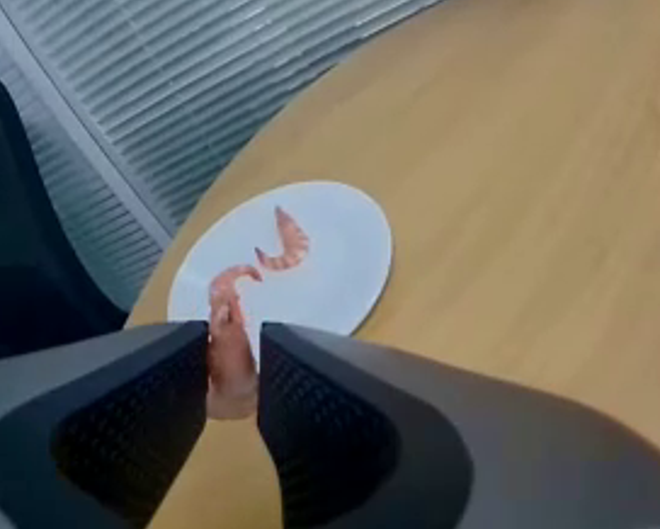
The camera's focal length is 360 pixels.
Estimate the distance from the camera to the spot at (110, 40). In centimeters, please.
The spot at (110, 40) sits about 40.1 cm away.
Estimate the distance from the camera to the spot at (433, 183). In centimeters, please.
Close to 24.5 cm.
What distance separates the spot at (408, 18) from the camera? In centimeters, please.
Roughly 49.1 cm.
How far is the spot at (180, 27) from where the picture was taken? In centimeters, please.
42.0 cm, roughly.
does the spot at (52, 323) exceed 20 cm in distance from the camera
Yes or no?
yes
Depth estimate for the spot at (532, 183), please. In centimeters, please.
Looks like 21.2 cm.
